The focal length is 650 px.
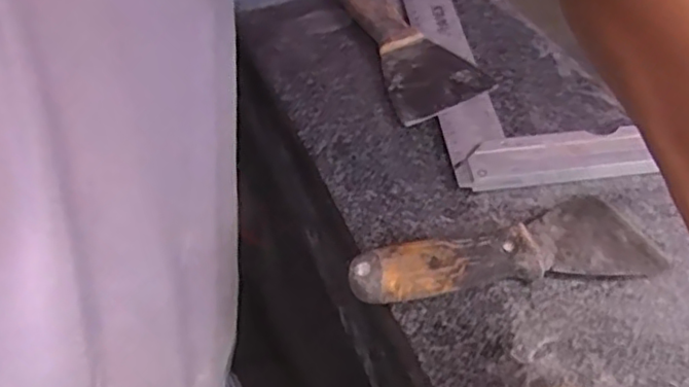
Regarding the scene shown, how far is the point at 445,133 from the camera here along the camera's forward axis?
0.43 m

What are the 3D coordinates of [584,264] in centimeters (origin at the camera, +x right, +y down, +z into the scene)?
(13.3, 3.9, 35.5)

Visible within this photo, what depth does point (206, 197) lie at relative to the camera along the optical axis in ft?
0.92

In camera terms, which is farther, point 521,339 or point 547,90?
point 547,90

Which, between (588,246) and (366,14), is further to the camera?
(366,14)

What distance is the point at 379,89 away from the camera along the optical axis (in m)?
0.48

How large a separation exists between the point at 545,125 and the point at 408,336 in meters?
0.19

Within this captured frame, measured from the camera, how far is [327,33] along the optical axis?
20.95 inches

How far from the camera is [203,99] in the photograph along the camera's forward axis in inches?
10.04

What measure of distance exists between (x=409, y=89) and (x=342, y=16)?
0.12 meters

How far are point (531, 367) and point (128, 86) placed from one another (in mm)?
230

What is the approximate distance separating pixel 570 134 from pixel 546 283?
0.12m

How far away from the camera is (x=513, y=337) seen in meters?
0.34

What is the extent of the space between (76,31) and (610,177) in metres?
0.33

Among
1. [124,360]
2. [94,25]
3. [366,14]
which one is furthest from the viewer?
[366,14]

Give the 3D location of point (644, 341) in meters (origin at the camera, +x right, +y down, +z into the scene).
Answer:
(0.155, 0.076, 0.329)

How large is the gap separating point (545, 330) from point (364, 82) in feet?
0.76

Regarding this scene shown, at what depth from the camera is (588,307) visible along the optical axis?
34.6 centimetres

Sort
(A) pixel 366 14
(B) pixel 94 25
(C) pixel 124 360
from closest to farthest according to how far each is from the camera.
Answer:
(B) pixel 94 25
(C) pixel 124 360
(A) pixel 366 14

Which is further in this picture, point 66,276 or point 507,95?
point 507,95

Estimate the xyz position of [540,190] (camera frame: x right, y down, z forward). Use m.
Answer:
(0.123, -0.002, 0.403)

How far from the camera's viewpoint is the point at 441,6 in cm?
54.0

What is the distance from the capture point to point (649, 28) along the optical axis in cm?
23.9
